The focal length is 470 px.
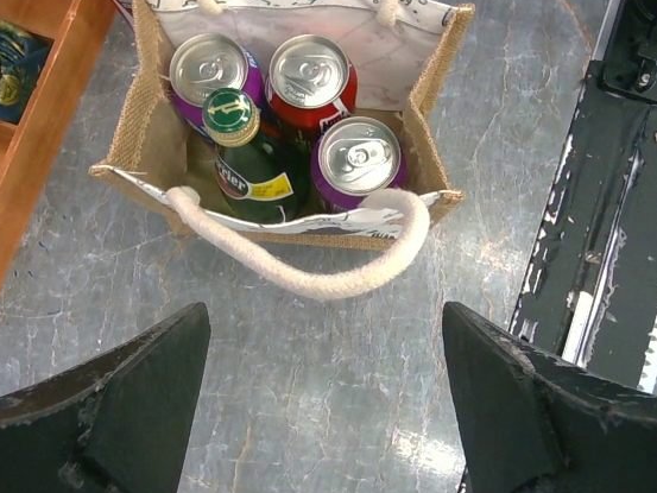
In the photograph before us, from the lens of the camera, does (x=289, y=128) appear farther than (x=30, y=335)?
No

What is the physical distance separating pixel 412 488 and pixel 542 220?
0.840ft

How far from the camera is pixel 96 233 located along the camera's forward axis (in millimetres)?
418

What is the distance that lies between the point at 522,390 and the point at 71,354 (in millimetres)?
417

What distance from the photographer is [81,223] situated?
16.54 inches

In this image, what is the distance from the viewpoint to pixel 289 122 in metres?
0.325

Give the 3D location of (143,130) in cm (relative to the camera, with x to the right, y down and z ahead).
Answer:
(-11.7, -7.4, 29.2)

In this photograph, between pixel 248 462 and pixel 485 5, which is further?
pixel 485 5

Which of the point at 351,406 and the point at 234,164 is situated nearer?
the point at 234,164

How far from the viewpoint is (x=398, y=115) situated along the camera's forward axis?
41.9 centimetres

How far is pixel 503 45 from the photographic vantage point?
432mm

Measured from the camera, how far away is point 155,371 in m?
0.102

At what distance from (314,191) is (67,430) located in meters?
0.304

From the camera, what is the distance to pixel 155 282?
0.411 metres

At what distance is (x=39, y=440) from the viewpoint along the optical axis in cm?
6.2

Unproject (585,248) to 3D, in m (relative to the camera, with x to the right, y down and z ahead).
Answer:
(0.225, 0.002, 0.403)

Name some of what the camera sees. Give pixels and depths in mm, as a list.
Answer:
- green bottle [253,179]: 289 mm

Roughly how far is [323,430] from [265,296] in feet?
0.407
